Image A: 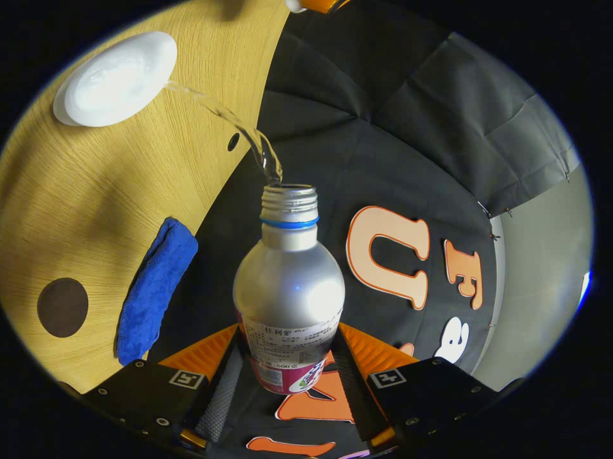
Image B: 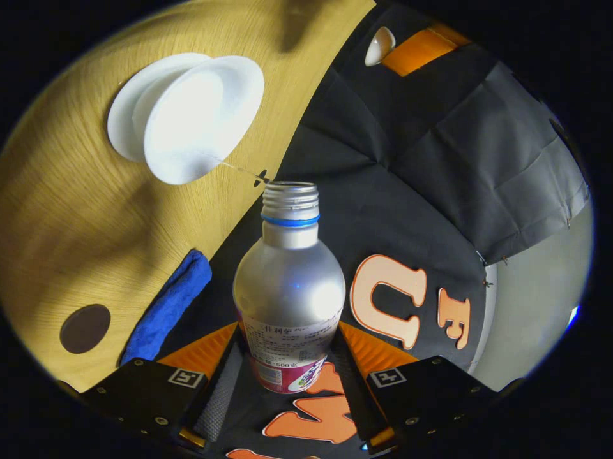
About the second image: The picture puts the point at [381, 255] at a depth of 59 cm.
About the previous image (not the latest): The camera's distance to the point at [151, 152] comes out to 20 cm.
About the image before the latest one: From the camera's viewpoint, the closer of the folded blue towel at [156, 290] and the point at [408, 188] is the folded blue towel at [156, 290].
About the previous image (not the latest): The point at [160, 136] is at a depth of 20 cm.
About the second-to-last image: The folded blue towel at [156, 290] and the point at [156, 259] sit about 7 cm from each other.
